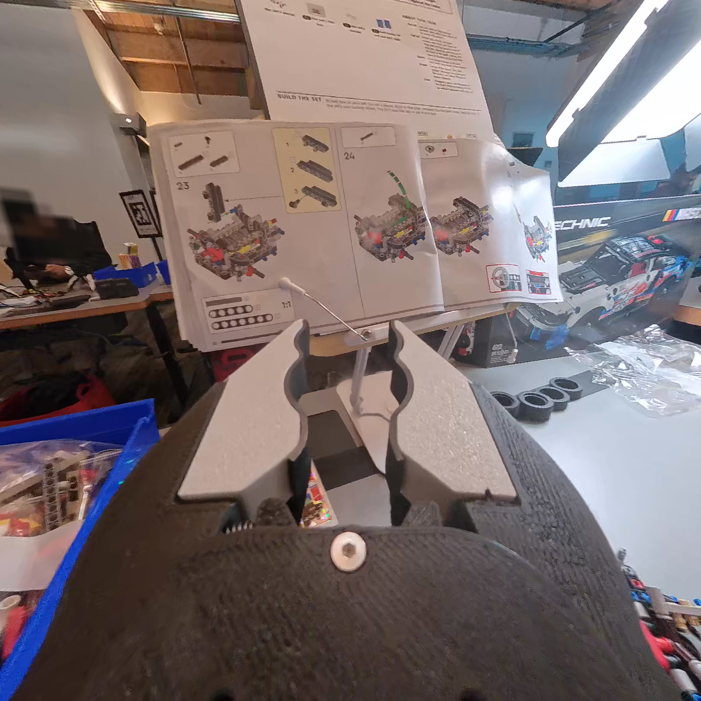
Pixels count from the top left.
Q: Between the surface at [530, 26] and the surface at [381, 401], which is further from where the shot was taken?
A: The surface at [530, 26] lies farther out.
Q: Is the surface at [504, 395] less than 200 mm away from where the picture was taken? Reply YES or NO.
A: NO
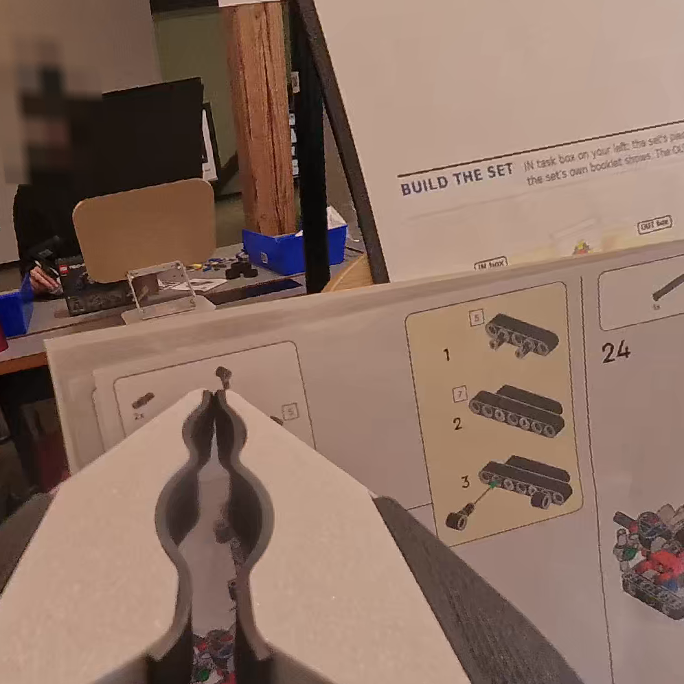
Q: Between the surface at [328, 327] and the surface at [139, 584], which is further from where the shot was taken?
A: The surface at [328, 327] lies farther out.
Q: Is the surface at [363, 159] less than 80 mm away from where the picture was taken? Reply YES or NO.
A: NO
